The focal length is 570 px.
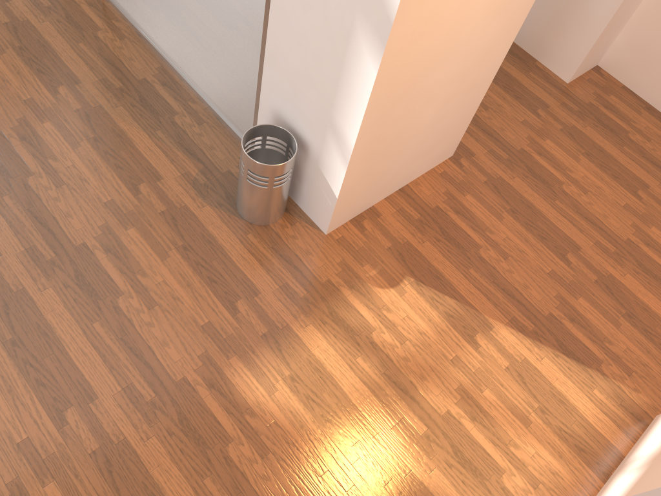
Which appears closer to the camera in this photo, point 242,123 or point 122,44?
point 242,123

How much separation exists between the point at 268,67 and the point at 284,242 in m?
0.82

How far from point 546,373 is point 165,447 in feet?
5.64

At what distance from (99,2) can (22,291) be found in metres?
2.02

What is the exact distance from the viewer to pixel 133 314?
245 centimetres

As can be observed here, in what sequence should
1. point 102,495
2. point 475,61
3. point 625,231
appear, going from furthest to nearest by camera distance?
point 625,231 → point 475,61 → point 102,495

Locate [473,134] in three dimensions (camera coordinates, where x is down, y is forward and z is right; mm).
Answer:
(-694, 3488, 871)

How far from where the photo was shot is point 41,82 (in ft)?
10.1

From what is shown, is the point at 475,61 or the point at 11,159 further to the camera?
the point at 11,159

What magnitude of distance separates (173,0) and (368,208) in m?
1.46

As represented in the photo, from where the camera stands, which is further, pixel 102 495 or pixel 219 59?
pixel 219 59

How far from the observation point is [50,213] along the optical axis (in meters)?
2.65

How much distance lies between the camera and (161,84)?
323 cm

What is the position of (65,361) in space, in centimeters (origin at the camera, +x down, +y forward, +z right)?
(46, 229, -106)

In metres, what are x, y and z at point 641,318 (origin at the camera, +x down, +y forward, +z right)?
(0.36, 2.95, 1.61)

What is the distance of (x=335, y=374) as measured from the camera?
247 centimetres

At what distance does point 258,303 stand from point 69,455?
951 millimetres

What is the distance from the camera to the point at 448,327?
2712 millimetres

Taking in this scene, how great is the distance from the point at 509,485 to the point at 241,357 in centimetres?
123

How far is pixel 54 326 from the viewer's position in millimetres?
2363

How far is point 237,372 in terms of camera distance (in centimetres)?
240

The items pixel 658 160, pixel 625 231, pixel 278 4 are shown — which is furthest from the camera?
pixel 658 160

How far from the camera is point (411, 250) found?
9.57 ft
